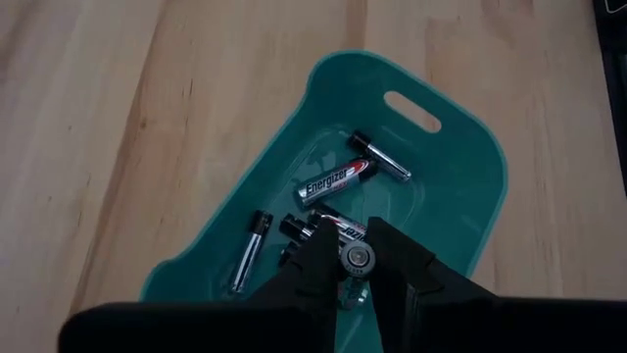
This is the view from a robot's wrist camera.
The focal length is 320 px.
- shallower of pixel x=509, y=75 and pixel x=451, y=288: Pixel x=451, y=288.
- measured depth of pixel x=289, y=186: 19 cm.
- 3D distance between pixel x=605, y=198 and pixel x=451, y=288: 24 cm.
- sensor-to-pixel x=536, y=247 distance: 20 cm.
